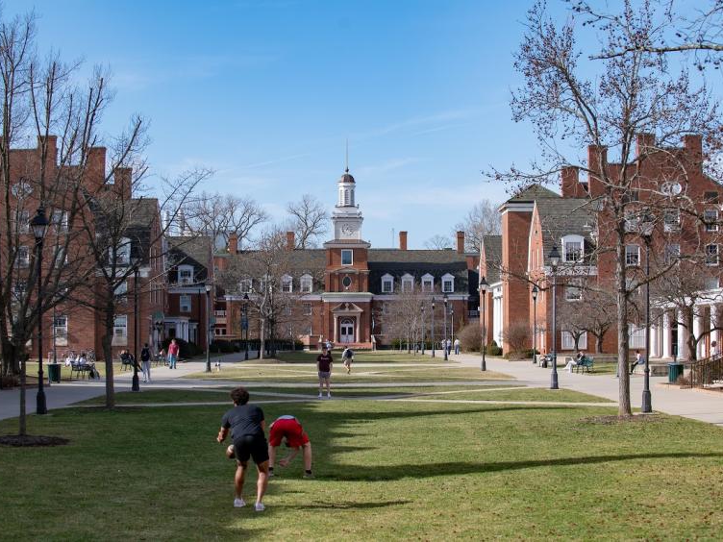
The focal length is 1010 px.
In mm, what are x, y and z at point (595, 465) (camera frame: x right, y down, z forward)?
(3829, 3184, 16458)

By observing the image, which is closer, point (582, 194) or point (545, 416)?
point (545, 416)

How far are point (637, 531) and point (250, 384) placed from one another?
30.1 m

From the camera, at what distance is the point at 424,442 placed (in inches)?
795

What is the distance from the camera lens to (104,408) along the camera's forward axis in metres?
27.7

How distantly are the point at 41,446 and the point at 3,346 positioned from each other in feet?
74.7

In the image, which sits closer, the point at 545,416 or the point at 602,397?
the point at 545,416

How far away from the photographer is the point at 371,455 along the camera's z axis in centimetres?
1841

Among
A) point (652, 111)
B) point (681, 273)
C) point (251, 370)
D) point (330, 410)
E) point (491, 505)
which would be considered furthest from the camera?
point (251, 370)

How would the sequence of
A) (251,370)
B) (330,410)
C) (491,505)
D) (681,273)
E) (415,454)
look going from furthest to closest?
(251,370)
(681,273)
(330,410)
(415,454)
(491,505)

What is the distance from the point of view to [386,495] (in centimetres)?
1396

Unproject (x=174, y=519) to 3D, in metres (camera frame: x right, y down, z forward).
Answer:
(-2.26, 3.01, 12.20)

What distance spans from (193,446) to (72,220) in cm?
1336

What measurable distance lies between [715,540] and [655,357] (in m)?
54.7

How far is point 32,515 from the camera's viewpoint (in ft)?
40.0

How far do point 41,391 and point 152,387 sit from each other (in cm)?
1301

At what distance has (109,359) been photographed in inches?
1078

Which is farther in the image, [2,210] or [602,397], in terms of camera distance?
[2,210]

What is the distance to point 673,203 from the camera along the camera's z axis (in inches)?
544

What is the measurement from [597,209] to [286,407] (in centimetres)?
1021

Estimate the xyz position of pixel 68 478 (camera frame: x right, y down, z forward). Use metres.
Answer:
(-4.42, 3.13, 15.22)

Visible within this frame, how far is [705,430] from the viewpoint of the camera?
2104 centimetres

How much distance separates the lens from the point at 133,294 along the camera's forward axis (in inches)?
1136
